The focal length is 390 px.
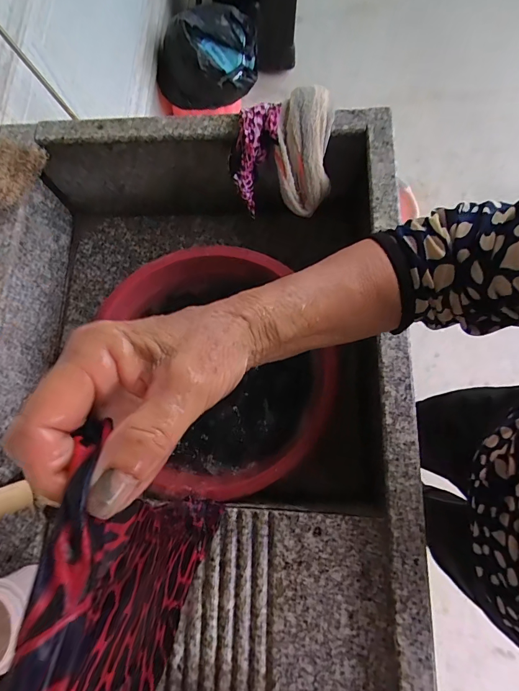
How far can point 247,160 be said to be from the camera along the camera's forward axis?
0.555m

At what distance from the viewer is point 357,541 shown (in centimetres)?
44.8

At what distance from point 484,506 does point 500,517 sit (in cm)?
2.0

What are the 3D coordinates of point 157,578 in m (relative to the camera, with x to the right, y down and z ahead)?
(-0.095, 0.218, 0.364)

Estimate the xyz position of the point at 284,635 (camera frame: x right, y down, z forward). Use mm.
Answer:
(28, 327, 439)

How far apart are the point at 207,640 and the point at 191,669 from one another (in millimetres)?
37

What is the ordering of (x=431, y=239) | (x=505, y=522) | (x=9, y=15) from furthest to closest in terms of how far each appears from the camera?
(x=9, y=15)
(x=505, y=522)
(x=431, y=239)

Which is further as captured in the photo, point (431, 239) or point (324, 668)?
point (324, 668)

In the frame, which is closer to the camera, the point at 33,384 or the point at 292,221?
the point at 33,384

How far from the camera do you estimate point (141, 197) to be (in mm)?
730

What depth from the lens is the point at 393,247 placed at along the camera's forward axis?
261mm

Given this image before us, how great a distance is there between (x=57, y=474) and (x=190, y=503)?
390 millimetres

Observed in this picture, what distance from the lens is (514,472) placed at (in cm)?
37.2

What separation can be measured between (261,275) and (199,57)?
0.919m

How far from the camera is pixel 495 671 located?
3.354ft

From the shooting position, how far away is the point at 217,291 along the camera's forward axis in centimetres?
65.3

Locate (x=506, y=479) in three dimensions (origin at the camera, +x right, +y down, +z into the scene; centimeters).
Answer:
(24.0, 13.0, 37.8)

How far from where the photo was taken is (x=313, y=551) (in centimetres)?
45.6

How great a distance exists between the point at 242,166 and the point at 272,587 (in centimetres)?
55.1

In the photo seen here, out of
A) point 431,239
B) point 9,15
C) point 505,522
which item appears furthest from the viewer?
point 9,15

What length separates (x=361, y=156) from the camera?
0.603m

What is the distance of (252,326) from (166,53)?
1329mm

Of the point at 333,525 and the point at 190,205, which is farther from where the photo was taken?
the point at 190,205
